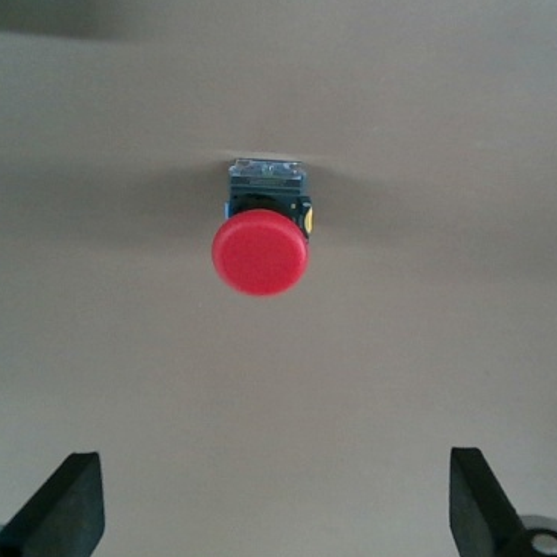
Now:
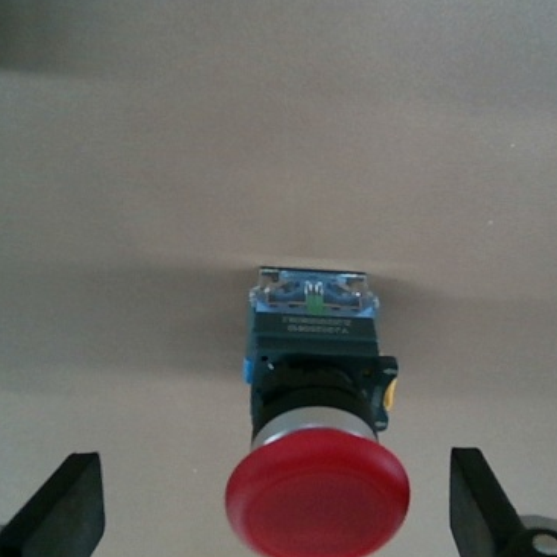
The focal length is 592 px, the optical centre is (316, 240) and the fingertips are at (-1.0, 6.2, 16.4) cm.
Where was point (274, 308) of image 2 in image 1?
[243, 175]
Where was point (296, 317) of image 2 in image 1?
[255, 178]
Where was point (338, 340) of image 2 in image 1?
[278, 188]
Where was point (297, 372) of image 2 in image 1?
[252, 198]
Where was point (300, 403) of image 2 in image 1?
[255, 208]
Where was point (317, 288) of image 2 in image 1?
[270, 168]
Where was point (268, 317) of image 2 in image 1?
[239, 178]
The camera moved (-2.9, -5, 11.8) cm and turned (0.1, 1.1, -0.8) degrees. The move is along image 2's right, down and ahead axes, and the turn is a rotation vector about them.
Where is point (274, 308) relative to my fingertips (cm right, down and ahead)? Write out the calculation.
Match in image 1: (243, 175)
Lens distortion: small
Without the rotation = (243, 175) rotated by (-0.1, -1.1, 0.8) degrees = (232, 175)
Disparity in y = 175 - 308 = -133 px
Pixels from centre = 175 - 240 = -65 px
Depth = (focal length × move down - pixels from centre × move ahead) / disparity = (592 × (-5) - (-65) × 11.8) / (-133) = (-2960 - (-767)) / (-133) = -2193 / (-133) = 16.5 cm
Right of the camera = (x - centre x) × depth / focal length = (274 - 316) × 16.5 / 592 = -1.2 cm
Down from the camera = (y - centre y) × depth / focal length = (308 - 240) × 16.5 / 592 = 1.9 cm
From the fingertips = (right, down, depth) - fingertips = (-1.2, 1.9, 16.5) - (-1.0, 6.2, 16.4) = (-0.2, -4.3, 0.1) cm
Would closing now pinch that exact spot? no
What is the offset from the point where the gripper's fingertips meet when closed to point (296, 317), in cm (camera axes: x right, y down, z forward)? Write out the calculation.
Match in image 1: (255, 178)
Lens distortion: small
Without the rotation = (255, 178) rotated by (-0.1, -1.1, 0.8) degrees = (244, 178)
Disparity in y = 178 - 317 = -139 px
Pixels from centre = 178 - 240 = -62 px
Depth = (focal length × move down - pixels from centre × move ahead) / disparity = (592 × (-5) - (-62) × 11.8) / (-139) = (-2960 - (-731.6)) / (-139) = -2228.4 / (-139) = 16.0 cm
Right of the camera = (x - centre x) × depth / focal length = (296 - 316) × 16.0 / 592 = -0.5 cm
Down from the camera = (y - centre y) × depth / focal length = (317 - 240) × 16.0 / 592 = 2.1 cm
From the fingertips = (right, down, depth) - fingertips = (-0.5, 2.1, 16.0) - (-1.0, 6.2, 16.4) = (0.5, -4.1, -0.4) cm
Would closing now pinch that exact spot? no
